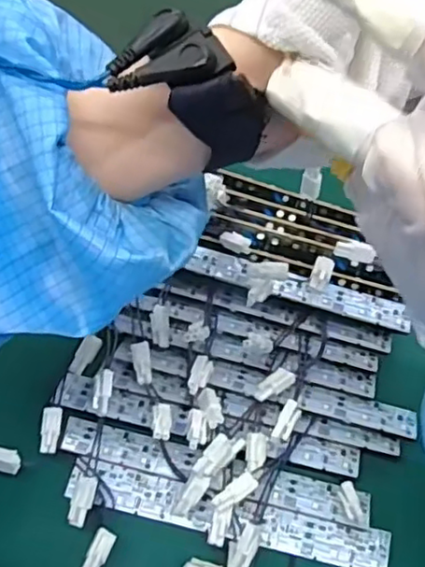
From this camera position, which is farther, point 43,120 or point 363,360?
point 363,360

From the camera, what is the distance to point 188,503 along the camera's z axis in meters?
0.361

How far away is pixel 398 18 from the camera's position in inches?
6.21

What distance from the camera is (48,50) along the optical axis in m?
0.231

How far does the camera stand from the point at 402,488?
0.377m

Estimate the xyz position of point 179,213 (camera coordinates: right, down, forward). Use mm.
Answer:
(-14, -31, 272)

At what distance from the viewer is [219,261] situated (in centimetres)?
41.5

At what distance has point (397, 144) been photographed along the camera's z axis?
169 mm

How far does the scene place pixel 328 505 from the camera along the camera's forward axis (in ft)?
1.232

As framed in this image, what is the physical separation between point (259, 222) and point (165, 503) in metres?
0.190

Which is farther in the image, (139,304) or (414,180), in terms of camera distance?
(139,304)

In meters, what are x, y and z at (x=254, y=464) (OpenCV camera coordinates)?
(0.025, 0.103, 0.367)

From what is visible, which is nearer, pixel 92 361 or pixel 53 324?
pixel 53 324

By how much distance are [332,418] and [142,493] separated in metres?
0.123

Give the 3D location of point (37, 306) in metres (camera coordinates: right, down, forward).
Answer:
(-0.066, 0.008, 0.245)

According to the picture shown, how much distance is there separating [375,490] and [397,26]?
300mm

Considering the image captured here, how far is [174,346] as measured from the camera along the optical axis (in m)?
0.410

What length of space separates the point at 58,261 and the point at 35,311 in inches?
0.87

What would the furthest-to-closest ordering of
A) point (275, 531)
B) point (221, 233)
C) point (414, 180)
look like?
point (221, 233), point (275, 531), point (414, 180)

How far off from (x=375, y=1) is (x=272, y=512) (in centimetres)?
30.6

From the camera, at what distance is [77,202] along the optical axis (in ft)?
0.773

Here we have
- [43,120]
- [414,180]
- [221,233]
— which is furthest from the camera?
[221,233]

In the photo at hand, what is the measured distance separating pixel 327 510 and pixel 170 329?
145mm
